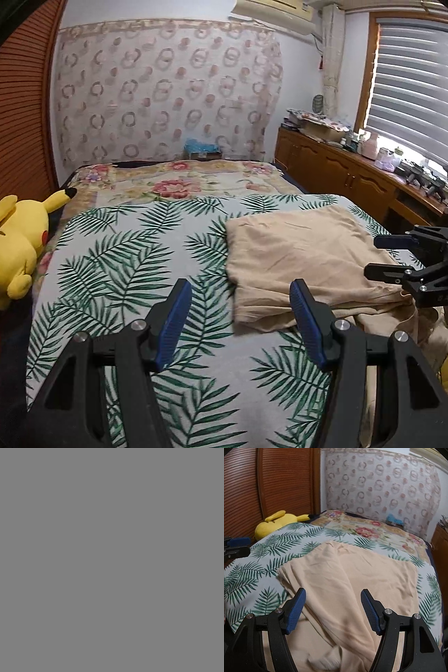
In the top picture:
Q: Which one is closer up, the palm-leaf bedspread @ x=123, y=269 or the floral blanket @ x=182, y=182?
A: palm-leaf bedspread
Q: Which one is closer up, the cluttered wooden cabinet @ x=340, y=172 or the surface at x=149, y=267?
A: surface at x=149, y=267
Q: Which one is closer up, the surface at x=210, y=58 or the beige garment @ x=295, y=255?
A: beige garment @ x=295, y=255
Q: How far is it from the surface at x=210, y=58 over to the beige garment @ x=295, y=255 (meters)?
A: 2.061
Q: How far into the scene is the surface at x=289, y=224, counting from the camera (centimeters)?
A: 37.1
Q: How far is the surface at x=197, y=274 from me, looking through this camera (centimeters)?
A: 26.8
